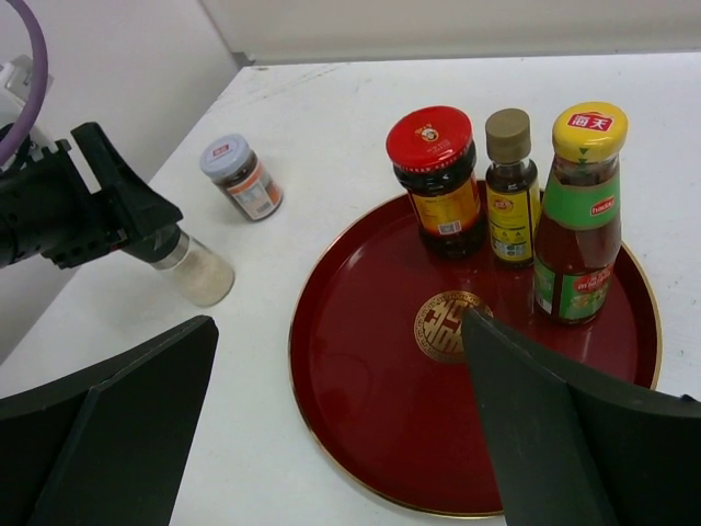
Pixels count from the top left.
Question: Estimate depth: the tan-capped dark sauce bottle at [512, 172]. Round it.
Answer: roughly 30 cm

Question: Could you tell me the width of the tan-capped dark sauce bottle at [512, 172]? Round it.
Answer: roughly 4 cm

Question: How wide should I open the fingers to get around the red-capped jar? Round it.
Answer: roughly 5 cm

